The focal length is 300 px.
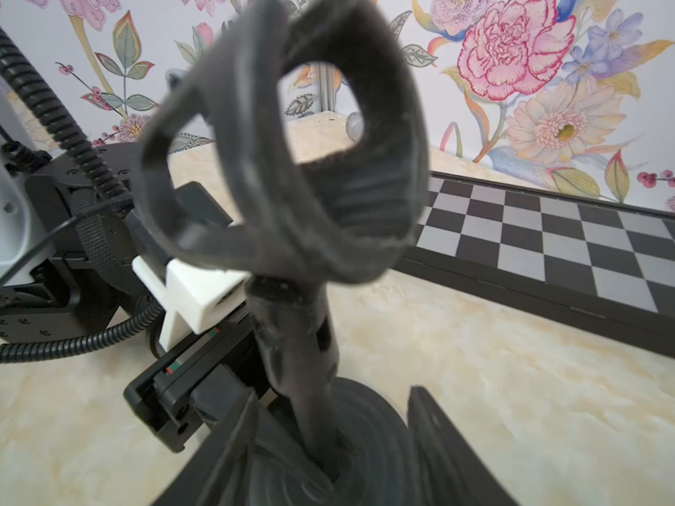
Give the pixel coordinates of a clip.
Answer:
(285, 168)

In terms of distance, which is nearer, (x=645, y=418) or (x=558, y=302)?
(x=645, y=418)

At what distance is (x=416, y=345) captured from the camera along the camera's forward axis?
0.26m

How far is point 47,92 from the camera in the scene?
114mm

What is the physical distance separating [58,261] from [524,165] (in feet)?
1.87

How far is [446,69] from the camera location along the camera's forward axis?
50.4 cm

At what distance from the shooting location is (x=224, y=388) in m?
0.15

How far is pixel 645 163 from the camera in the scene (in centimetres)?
37.0

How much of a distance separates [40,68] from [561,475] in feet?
2.57

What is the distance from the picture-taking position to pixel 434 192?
0.36 metres

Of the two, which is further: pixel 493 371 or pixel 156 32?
pixel 156 32

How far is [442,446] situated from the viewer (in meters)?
0.07

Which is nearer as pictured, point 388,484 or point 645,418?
point 388,484

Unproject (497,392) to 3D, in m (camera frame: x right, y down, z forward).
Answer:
(0.120, 0.097, 0.230)

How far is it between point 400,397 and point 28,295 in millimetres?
248

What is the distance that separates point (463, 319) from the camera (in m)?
0.28

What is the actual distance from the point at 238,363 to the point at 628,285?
1.003ft

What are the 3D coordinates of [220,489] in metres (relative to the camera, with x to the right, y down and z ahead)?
(-0.025, 0.046, 0.064)
